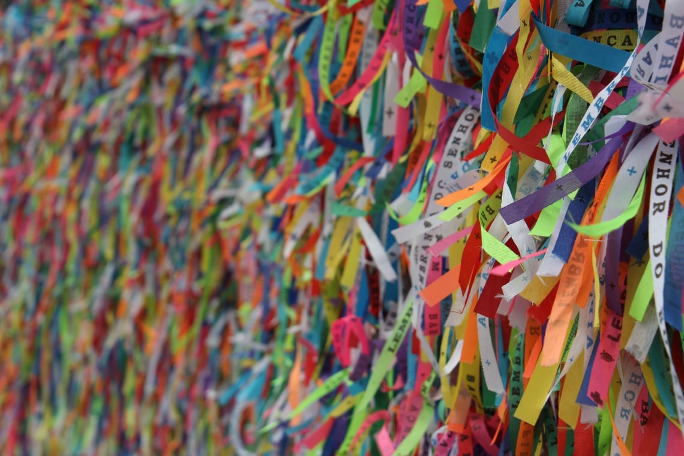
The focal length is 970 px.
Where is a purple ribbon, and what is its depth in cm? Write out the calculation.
Position in the image: (561, 185)
Opposite edges: (504, 219), (621, 143)
Size in pixels = √((621 − 504)² + (219 − 143)²) = 140 px
Actual size ≈ 10.5 cm
Distance = focal length × actual size / size in pixels = 970 × 10.5 / 140 = 72.8 cm
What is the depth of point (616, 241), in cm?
71.4
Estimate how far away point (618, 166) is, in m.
0.720
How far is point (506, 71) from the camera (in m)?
0.824
